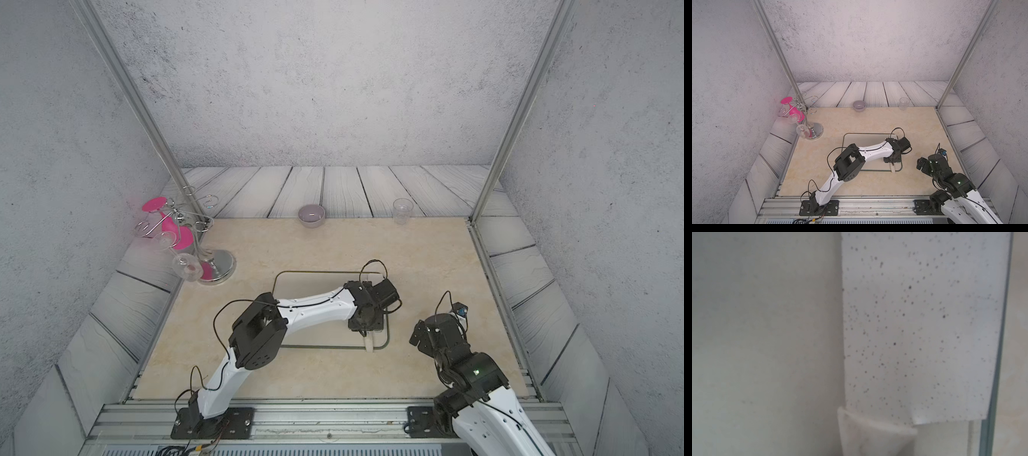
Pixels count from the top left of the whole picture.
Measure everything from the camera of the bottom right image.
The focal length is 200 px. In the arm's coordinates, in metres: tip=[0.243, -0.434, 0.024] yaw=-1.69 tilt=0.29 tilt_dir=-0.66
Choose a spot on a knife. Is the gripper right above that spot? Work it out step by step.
Knife: pixel (920, 303)
Spot straight below the gripper: (862, 451)
Gap right in the image ≈ 0.025 m
Gap up in the image ≈ 0.067 m
Image right, in the arm's axes = (cos(yaw), sin(yaw)) = (cos(-1.69), sin(-1.69)) = (-0.119, -0.993)
Image up, in the arm's axes = (-sin(yaw), cos(yaw)) = (0.993, -0.119)
Move = gap right × image right + gap up × image up = 0.025 × (-0.119, -0.993) + 0.067 × (0.993, -0.119) = (0.064, -0.033) m
Target = tip + move = (0.243, -0.434) + (0.064, -0.033) = (0.307, -0.467) m
Distance to move = √(0.064² + (-0.033)²) = 0.072 m
Lined up (within 0.02 m)? 0.072 ≥ 0.02, so no
